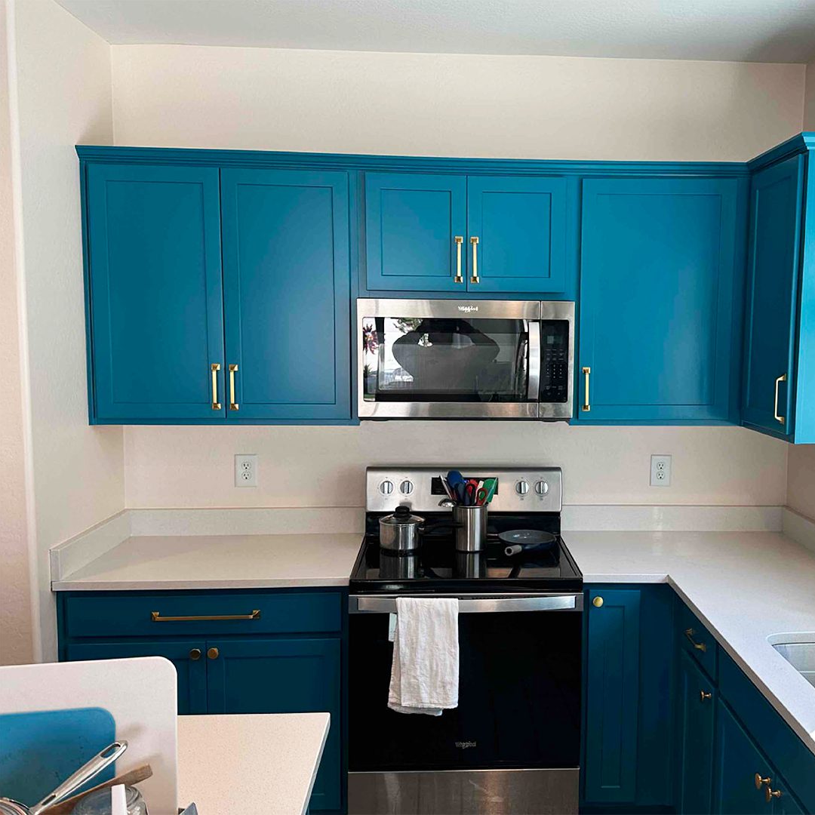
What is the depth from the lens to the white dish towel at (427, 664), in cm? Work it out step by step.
Edge pixels: (425, 598), (423, 714)
Real size parallel to the image plane ≈ 34.2 cm
Size in the image = √((425 − 423)² + (714 − 598)²) = 116 px
Focal length ≈ 810 px
Distance = focal length × real size ÷ size in the image = 810 × 34.2 ÷ 116 = 238.8 cm
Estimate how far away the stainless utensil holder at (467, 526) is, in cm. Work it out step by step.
Edge pixels: (470, 505), (470, 553)
Real size parallel to the image plane ≈ 15.9 cm
Size in the image = 553 − 505 = 48 px
Distance = focal length × real size ÷ size in the image = 810 × 15.9 ÷ 48 = 268.3 cm
